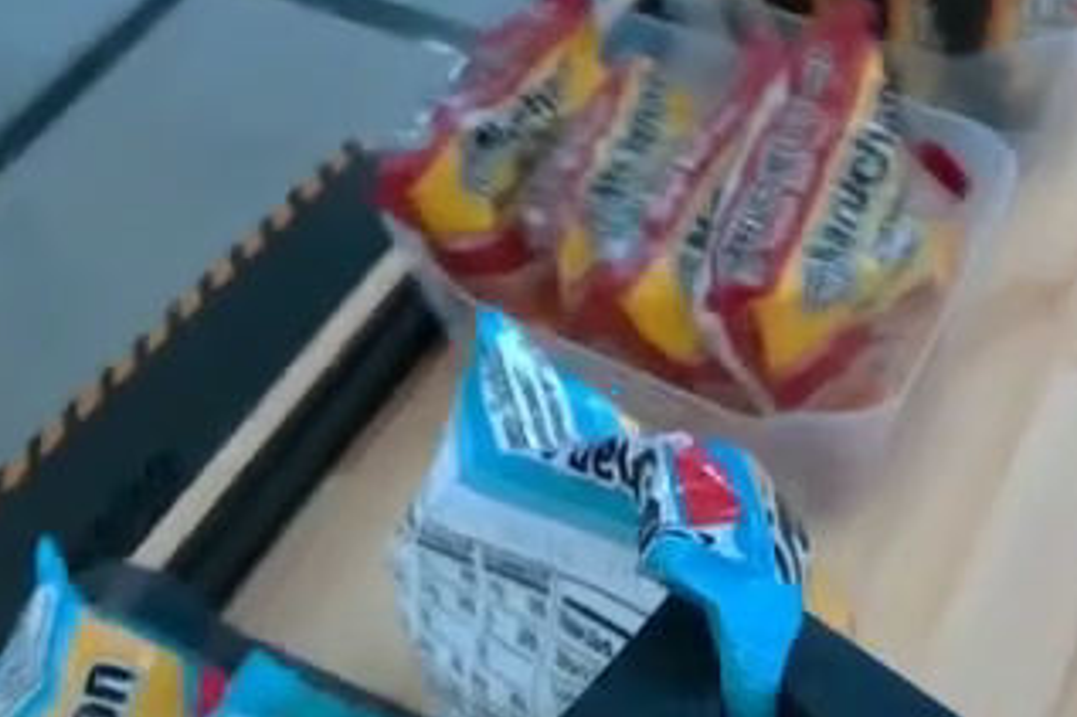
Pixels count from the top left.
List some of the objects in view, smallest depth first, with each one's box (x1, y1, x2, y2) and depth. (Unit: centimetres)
- clear plastic bin: [387, 14, 1016, 513]; 38.1 cm
- red ramen noodle packet: [516, 58, 696, 285]; 39.1 cm

